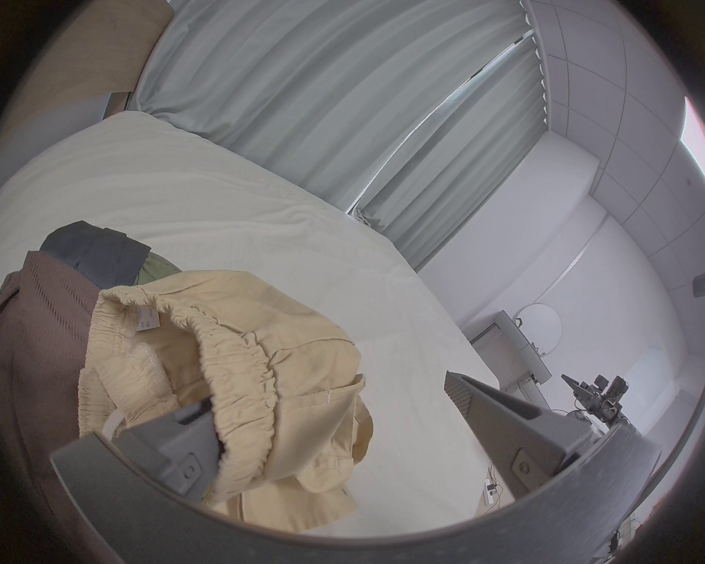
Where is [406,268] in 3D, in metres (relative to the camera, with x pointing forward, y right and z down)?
(1.288, 0.376, -0.093)

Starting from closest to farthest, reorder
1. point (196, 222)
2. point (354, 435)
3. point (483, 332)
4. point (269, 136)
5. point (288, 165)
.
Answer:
point (354, 435) < point (196, 222) < point (269, 136) < point (288, 165) < point (483, 332)

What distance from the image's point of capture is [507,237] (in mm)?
1750

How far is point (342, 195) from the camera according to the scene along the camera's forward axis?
1216 mm

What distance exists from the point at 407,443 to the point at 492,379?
3.239 feet

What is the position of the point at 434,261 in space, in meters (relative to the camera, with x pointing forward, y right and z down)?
(2.203, 1.001, -0.248)

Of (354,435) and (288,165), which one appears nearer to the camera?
(354,435)

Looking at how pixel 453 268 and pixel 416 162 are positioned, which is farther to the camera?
pixel 453 268

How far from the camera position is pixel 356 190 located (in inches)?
48.15

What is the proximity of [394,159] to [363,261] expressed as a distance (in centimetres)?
86.3

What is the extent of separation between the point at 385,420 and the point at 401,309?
425 mm

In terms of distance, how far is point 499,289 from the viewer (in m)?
1.87

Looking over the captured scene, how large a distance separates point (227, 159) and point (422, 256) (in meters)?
2.02

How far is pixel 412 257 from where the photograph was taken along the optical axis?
2055mm

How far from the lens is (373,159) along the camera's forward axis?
108.3 cm

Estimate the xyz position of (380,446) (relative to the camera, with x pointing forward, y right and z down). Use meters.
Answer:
(0.229, 0.042, 0.247)

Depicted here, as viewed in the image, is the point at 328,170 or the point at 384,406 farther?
the point at 328,170

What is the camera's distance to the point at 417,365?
1.516ft

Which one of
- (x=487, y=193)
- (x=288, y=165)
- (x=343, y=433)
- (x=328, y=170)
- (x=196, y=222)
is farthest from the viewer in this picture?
(x=487, y=193)

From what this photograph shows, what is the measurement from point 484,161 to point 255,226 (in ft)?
6.67

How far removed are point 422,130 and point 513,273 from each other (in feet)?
5.90

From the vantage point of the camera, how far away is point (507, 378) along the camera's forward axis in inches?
74.33

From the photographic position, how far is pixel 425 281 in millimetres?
2263
